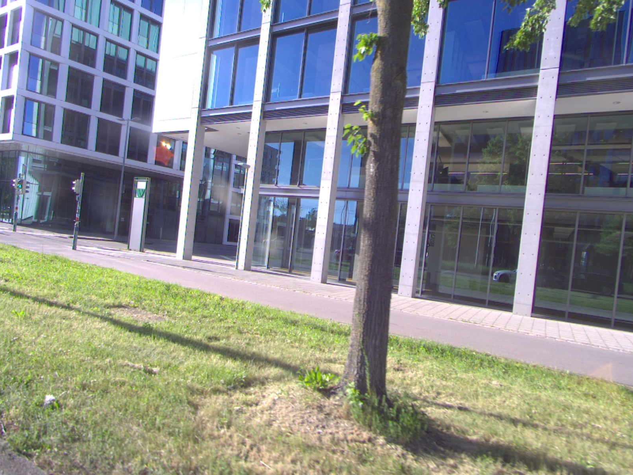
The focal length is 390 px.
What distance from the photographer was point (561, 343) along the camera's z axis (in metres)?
8.65

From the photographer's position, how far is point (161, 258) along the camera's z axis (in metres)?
18.9

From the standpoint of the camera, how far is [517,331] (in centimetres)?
942

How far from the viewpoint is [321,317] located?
8.87 metres

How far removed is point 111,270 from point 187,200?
8.00 metres

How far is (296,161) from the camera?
21.1 metres

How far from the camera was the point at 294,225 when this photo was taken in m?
18.9

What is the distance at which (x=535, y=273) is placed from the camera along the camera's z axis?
39.1 ft

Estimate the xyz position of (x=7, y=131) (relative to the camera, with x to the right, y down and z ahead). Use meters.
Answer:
(-24.85, -8.17, 31.64)

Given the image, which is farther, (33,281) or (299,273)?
(299,273)

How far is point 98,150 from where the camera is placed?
3528cm

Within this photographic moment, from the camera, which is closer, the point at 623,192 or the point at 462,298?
the point at 623,192

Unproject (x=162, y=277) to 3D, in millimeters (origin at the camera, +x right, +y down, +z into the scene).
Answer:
(-5017, 1272, 12730)

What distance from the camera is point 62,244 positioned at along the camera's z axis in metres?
21.3

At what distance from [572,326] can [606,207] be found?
14.5ft

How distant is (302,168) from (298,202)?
6.02ft

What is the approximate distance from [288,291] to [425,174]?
20.7 ft

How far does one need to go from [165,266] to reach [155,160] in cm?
2618

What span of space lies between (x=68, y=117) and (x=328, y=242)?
29333 mm

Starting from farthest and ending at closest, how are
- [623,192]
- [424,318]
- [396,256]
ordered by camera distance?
[623,192]
[424,318]
[396,256]

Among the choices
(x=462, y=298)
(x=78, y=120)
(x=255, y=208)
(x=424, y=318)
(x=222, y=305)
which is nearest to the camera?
(x=222, y=305)

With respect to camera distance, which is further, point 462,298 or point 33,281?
point 462,298

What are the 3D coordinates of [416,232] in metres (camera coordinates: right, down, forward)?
(3.56, -0.15, 13.90)
